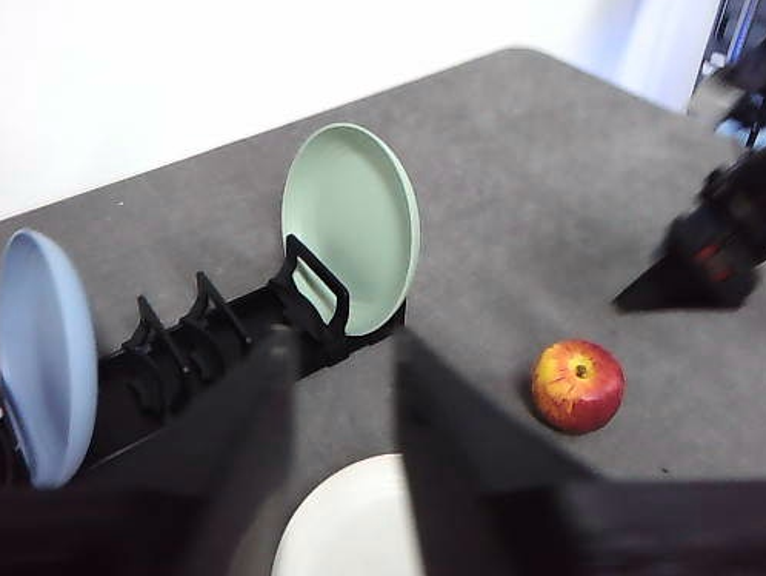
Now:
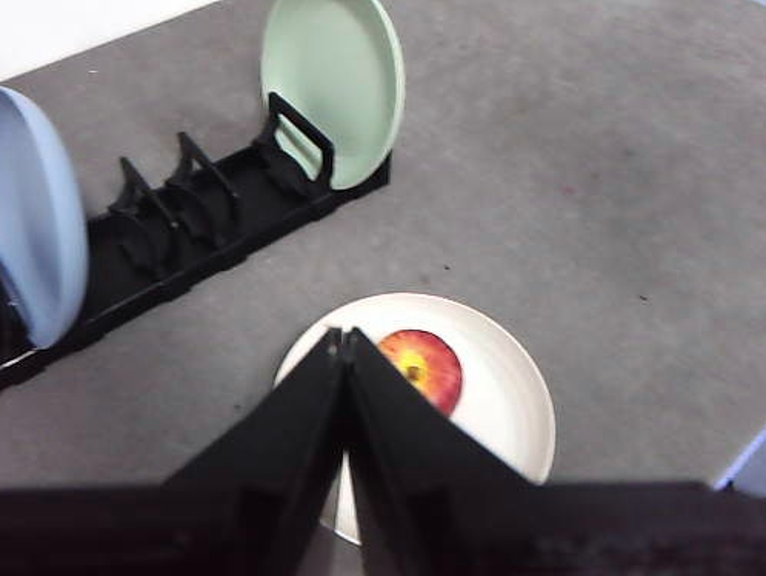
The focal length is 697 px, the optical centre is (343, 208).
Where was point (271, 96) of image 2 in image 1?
[289, 238]
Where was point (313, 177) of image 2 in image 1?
[327, 322]
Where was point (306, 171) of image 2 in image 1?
[321, 315]
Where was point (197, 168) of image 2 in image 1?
[213, 307]
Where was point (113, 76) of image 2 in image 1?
[139, 208]
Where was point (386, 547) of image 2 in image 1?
on the gripper
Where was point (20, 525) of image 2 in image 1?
on the gripper
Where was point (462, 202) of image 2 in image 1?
[476, 353]
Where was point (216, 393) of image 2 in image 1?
hidden
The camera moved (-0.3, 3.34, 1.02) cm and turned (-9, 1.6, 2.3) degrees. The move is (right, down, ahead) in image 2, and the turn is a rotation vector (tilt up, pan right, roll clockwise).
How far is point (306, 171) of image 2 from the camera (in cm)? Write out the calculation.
Match in image 1: (321, 315)
Lens distortion: small
Corrected for the turn = (321, 315) rotated by (9, -1.6, -2.3) degrees = (304, 206)
Disparity in y = 206 - 171 = 35 px
Pixels from centre = 206 - 208 = -2 px
Depth = (focal length * move down - pixels from centre * move ahead) / disparity = (697 * 3.34 - (-2) * 1.02) / 35 = (2327.98 - (-2.04)) / 35 = 2330.02 / 35 = 66.6 cm
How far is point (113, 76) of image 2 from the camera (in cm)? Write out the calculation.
Match in image 1: (139, 208)
Lens distortion: small
Corrected for the turn = (139, 208) rotated by (9, -1.6, -2.3) degrees = (113, 106)
Disparity in y = 106 - 76 = 30 px
Pixels from centre = 106 - 208 = -102 px
Depth = (focal length * move down - pixels from centre * move ahead) / disparity = (697 * 3.34 - (-102) * 1.02) / 30 = (2327.98 - (-104.04)) / 30 = 2432.02 / 30 = 81.1 cm
